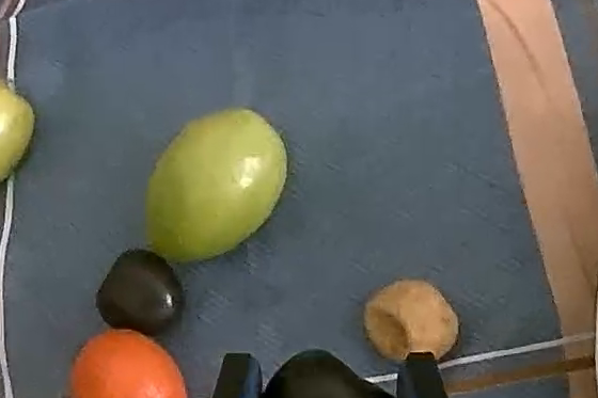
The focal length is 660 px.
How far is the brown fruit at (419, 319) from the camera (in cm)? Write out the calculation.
Actual size ≈ 2.7 cm
Endpoints: (363, 321), (458, 318)
Size in pixels = √((458 - 363)² + (321 - 318)²) = 95 px
Depth = focal length × actual size / size in pixels = 660 × 2.7 / 95 = 18.8 cm
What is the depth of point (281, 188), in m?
0.208
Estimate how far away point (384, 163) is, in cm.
21.5
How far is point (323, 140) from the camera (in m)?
0.223
